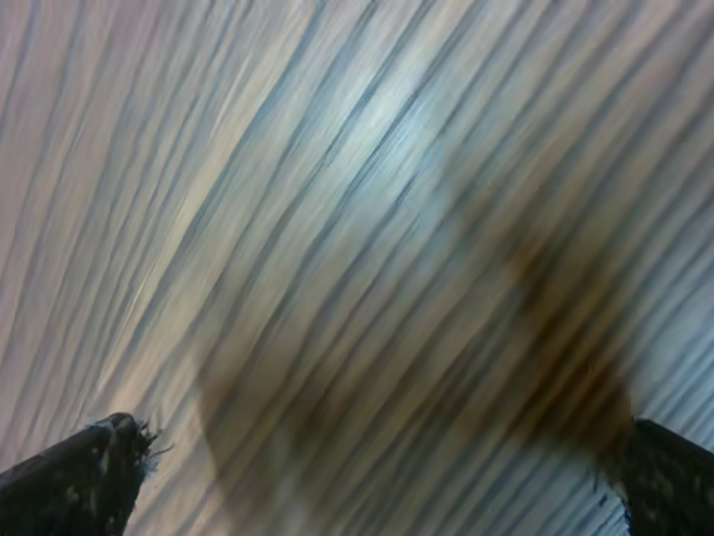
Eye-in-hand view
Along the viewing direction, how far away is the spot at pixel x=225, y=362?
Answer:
117mm.
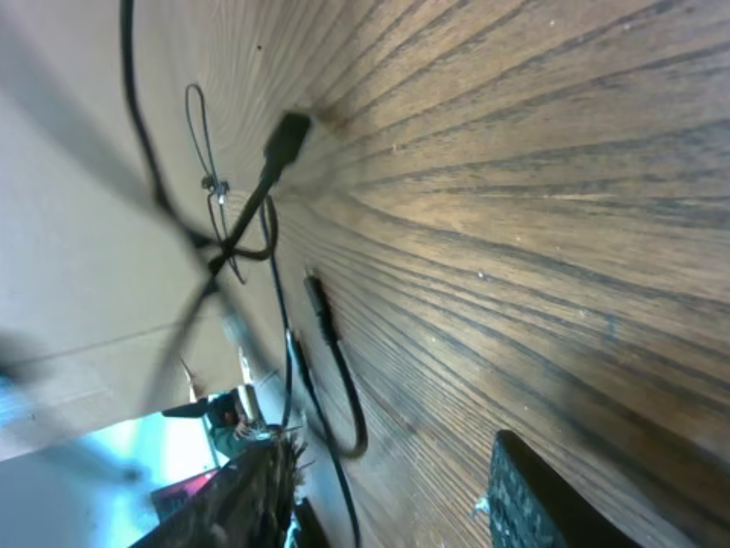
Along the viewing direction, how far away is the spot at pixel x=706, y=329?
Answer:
63mm.
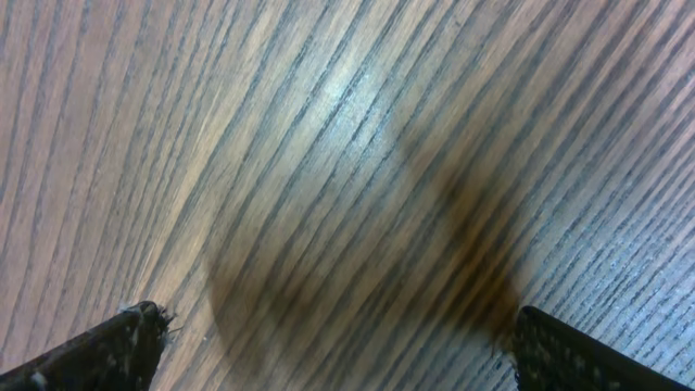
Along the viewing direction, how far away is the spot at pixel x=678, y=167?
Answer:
87mm.
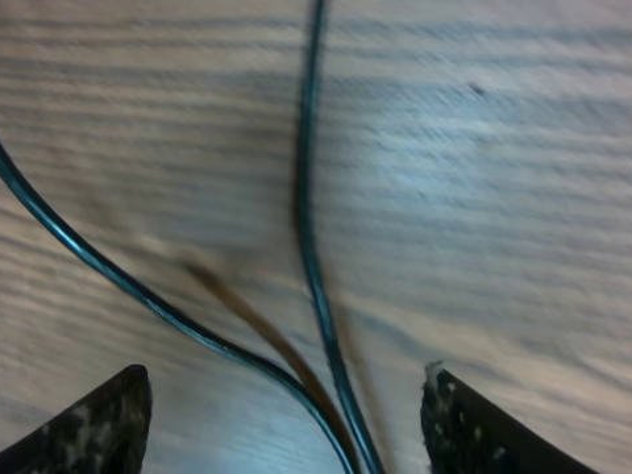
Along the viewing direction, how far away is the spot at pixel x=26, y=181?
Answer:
142mm.
